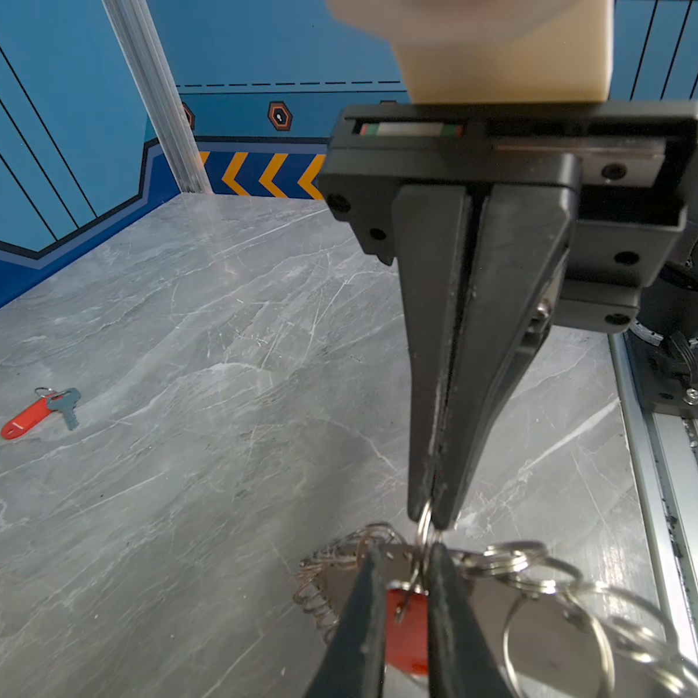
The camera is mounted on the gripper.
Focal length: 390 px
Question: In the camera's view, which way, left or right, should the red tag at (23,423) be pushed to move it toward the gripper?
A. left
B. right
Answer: B

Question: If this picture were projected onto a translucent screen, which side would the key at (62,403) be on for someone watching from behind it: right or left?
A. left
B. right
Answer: B

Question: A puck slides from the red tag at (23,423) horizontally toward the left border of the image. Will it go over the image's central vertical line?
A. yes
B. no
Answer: B

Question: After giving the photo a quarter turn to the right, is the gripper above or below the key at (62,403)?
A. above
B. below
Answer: B

